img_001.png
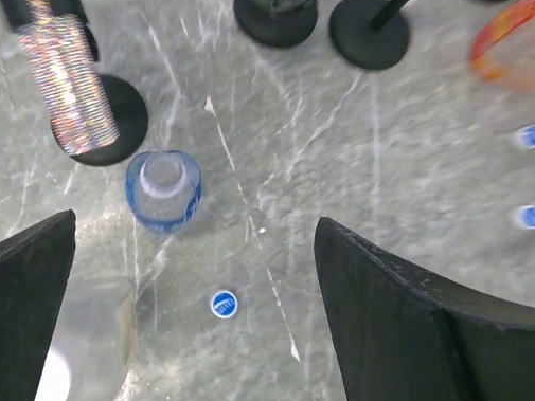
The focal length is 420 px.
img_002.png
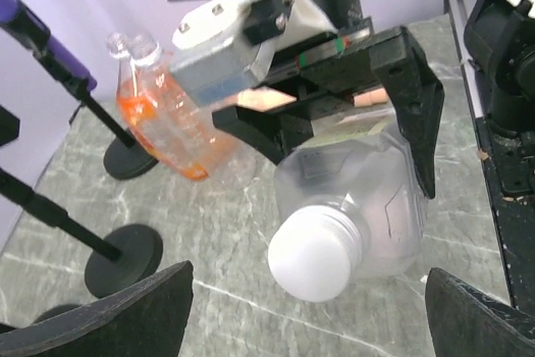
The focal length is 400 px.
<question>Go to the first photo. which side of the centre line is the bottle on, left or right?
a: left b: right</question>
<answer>a</answer>
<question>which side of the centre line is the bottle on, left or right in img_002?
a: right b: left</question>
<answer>a</answer>
